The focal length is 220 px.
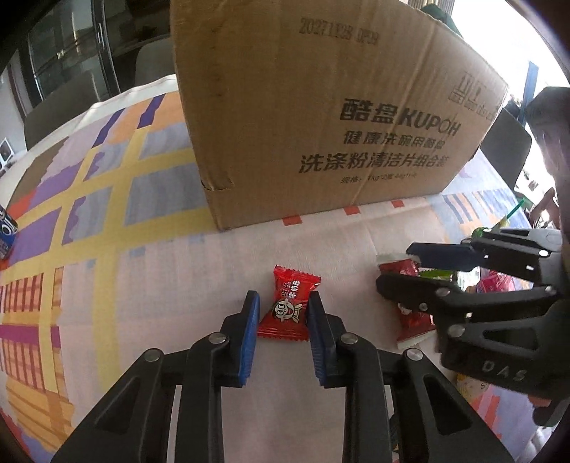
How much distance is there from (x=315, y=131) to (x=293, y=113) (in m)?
0.02

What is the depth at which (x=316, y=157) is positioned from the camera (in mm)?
107

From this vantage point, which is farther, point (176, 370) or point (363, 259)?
point (363, 259)

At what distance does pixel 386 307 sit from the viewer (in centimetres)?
12.8

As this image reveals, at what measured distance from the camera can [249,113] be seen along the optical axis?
7.5 centimetres

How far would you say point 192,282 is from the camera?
5.07 inches

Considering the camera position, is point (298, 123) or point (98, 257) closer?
point (298, 123)

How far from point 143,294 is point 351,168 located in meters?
0.15

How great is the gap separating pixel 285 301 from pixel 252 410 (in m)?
0.07

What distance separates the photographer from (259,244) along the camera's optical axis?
0.477 feet

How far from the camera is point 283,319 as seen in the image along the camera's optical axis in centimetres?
11.2

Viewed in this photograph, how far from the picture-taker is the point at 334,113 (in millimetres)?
84

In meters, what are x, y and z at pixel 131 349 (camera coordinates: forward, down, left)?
(0.102, 0.068, 0.095)

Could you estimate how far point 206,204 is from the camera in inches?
6.32

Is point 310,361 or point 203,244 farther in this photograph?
point 203,244

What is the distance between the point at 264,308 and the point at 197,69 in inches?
4.80

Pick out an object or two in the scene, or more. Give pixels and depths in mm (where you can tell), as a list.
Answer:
- patterned tablecloth (89, 221)
- small red candy (289, 310): 112 mm

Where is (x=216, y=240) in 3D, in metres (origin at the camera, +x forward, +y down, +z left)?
(0.145, -0.001, 0.045)
